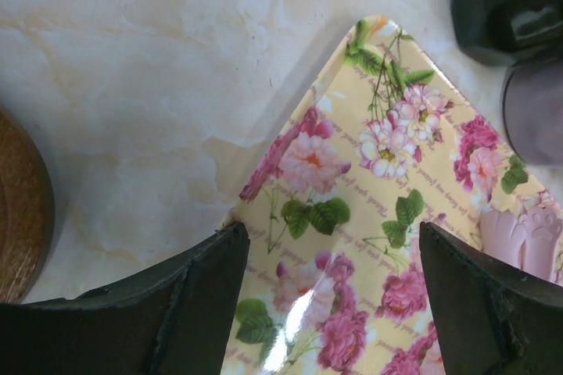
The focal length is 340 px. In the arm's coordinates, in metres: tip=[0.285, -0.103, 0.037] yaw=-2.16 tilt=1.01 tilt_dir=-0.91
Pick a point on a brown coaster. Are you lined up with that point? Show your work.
Brown coaster: at (23, 189)
Spot straight below the gripper: (310, 228)
Gap right in the picture ~ -0.106 m
Gap up in the picture ~ 0.015 m
Picture right, in the arm's axes = (cos(yaw), sin(yaw)) = (cos(-2.16), sin(-2.16)) = (-0.556, -0.831)
Picture up, in the arm's axes = (-sin(yaw), cos(yaw)) = (0.831, -0.556)
Move = gap right * picture right + gap up * picture up = -0.106 * (-0.556, -0.831) + 0.015 * (0.831, -0.556) = (0.071, 0.080) m
New position = tip + move = (0.285, -0.103) + (0.071, 0.080) = (0.356, -0.023) m
Distance to move = sqrt(0.071**2 + 0.080**2) = 0.107 m
Lined up (within 0.02 m)? 0.107 >= 0.02, so no
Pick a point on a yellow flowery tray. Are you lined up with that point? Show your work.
Yellow flowery tray: at (389, 159)
Spot straight below the gripper: (310, 228)
Gap right in the picture ~ 0.047 m
Gap up in the picture ~ 0.037 m
Picture right, in the arm's axes = (cos(yaw), sin(yaw)) = (cos(-2.16), sin(-2.16)) = (-0.556, -0.831)
Picture up, in the arm's axes = (-sin(yaw), cos(yaw)) = (0.831, -0.556)
Move = gap right * picture right + gap up * picture up = 0.047 * (-0.556, -0.831) + 0.037 * (0.831, -0.556) = (0.005, -0.060) m
New position = tip + move = (0.285, -0.103) + (0.005, -0.060) = (0.290, -0.163) m
Distance to move = sqrt(0.005**2 + (-0.060)**2) = 0.060 m
Lined up (within 0.02 m)? 0.060 >= 0.02, so no
